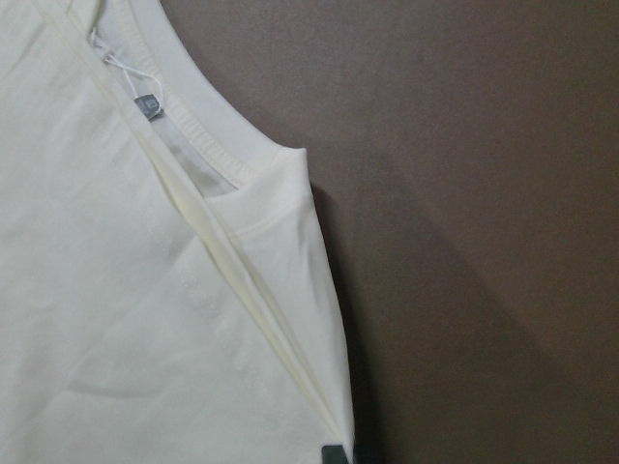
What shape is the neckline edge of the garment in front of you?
A smooth curve
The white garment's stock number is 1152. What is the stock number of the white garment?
The white garment's stock number is 1152.
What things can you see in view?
I can see a white garment with a small grey tag on a string, a plain brown surface, and dark tips at the bottom edge.
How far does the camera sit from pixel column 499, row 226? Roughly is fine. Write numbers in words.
One hundred ninety-five millimetres
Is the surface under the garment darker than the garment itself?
Yes, the surface is darker than the garment.
